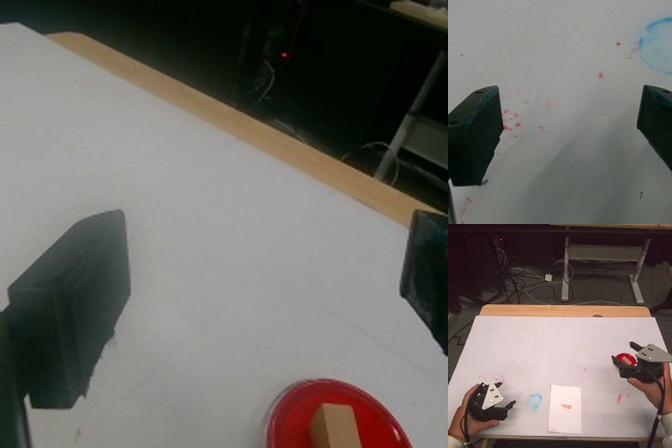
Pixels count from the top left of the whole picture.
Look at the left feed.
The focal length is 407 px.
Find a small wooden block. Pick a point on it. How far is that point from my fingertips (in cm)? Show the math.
Where the fingertips would meet: at (266, 247), depth ≈ 11.2 cm
Small wooden block: at (334, 426), depth ≈ 18.1 cm
Ahead = object depth − fingertip depth = 18.1 − 11.2 = 6.9 cm
Right of the fingertips ≈ 3.6 cm
Down from the fingertips ≈ 8.5 cm
Total distance = √(ahead² + right² + down²) = √(6.9² + 3.6² + 8.5²) = 11.5 cm
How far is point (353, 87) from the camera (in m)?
1.66
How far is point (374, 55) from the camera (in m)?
1.55
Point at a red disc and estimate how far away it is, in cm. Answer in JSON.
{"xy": [297, 420], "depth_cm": 20.3}
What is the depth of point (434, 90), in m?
1.44
